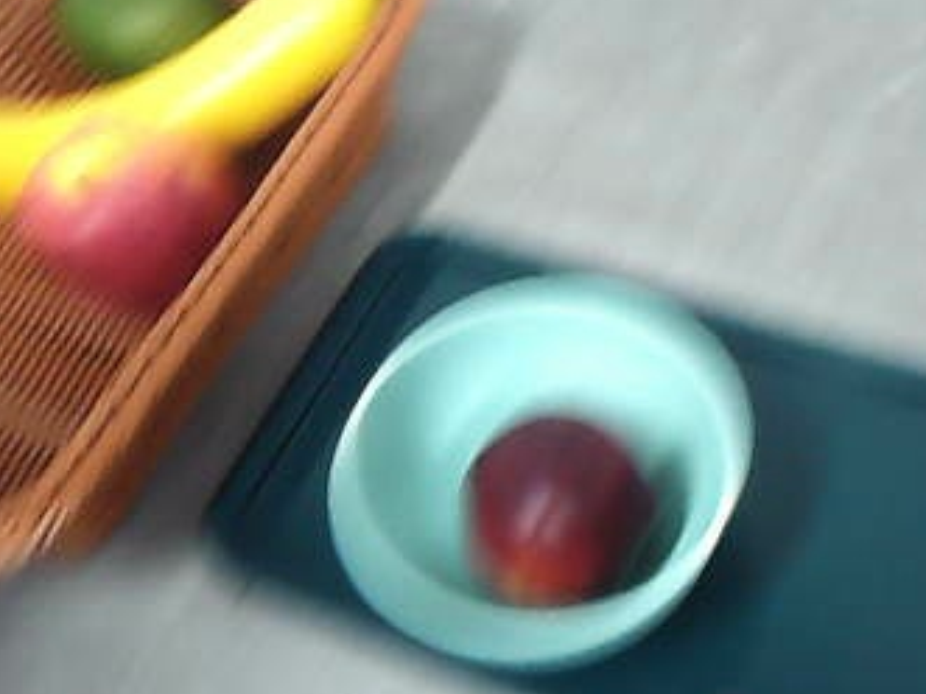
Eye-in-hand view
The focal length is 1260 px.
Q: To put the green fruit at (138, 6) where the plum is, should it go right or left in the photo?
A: right
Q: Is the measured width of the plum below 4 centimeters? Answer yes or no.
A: no
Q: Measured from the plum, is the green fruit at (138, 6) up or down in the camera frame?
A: up
